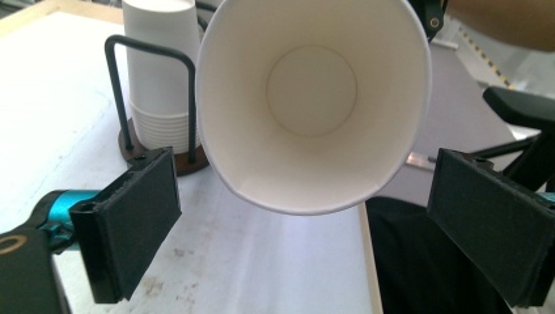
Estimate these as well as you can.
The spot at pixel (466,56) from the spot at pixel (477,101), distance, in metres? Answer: 0.811 metres.
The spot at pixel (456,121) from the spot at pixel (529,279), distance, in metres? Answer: 1.864 metres.
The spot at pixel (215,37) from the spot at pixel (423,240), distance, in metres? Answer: 0.417 metres.
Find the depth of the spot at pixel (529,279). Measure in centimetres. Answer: 6.3 centimetres.
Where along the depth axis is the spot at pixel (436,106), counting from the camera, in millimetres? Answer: 1713 millimetres.
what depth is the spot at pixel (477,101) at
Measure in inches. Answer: 73.6 inches.
